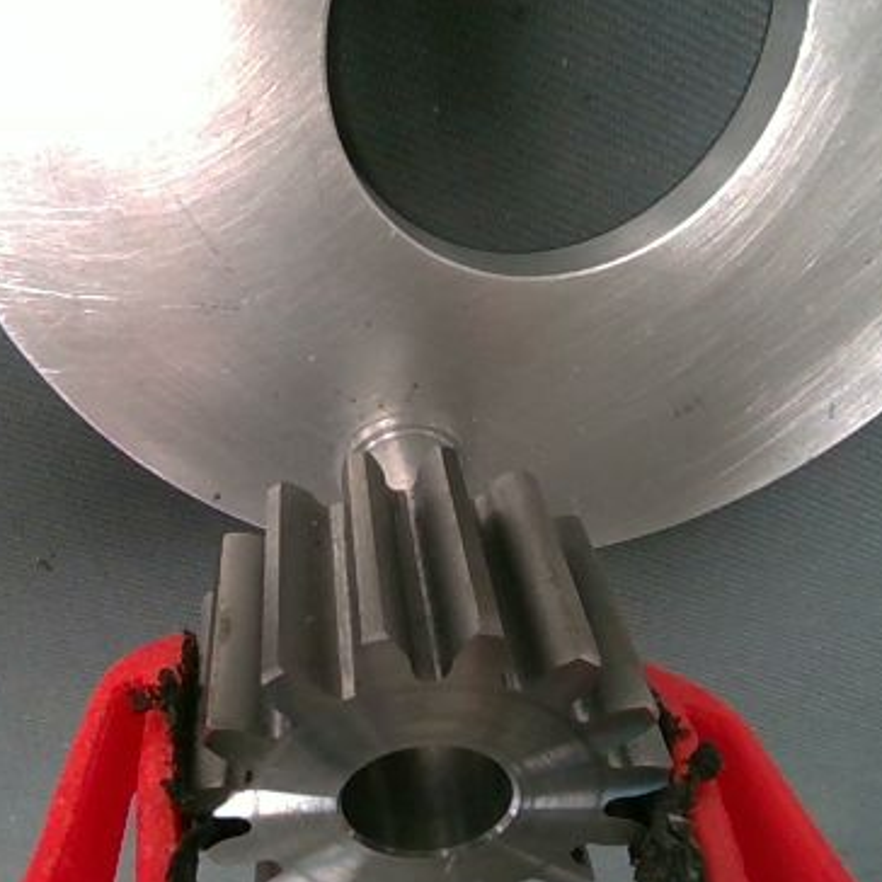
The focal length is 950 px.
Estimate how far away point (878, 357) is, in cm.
12.3
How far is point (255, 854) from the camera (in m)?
0.083
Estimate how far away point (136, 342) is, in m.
0.113
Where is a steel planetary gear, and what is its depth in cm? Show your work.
Position in the image: (430, 713)
Opposite edges: (201, 721), (634, 649)
Apparent span = √((634 − 201)² + (721 − 649)²) = 439 px
Physical span ≈ 3.6 cm
Depth = focal length × physical span ÷ apparent span = 950 × 3.6 ÷ 439 = 7.8 cm
